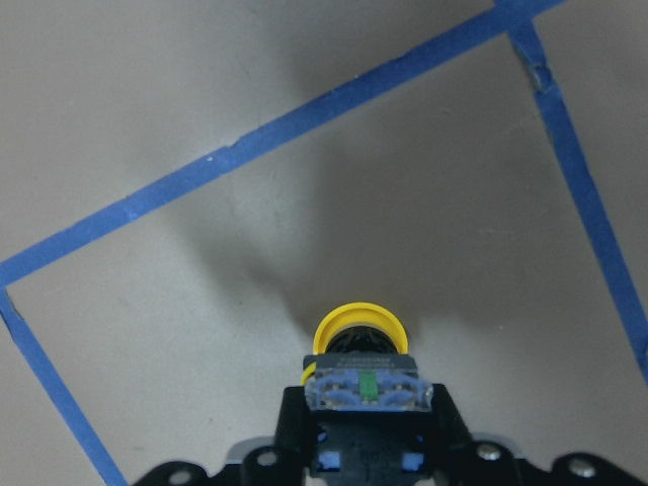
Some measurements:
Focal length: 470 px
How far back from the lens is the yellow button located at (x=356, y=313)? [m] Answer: around 0.20 m
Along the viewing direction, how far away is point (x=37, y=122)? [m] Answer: around 0.19 m
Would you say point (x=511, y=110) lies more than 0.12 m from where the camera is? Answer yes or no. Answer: yes
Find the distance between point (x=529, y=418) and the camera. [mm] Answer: around 210 mm
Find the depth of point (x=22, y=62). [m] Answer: around 0.19 m
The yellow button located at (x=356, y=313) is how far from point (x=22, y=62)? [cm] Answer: around 17 cm
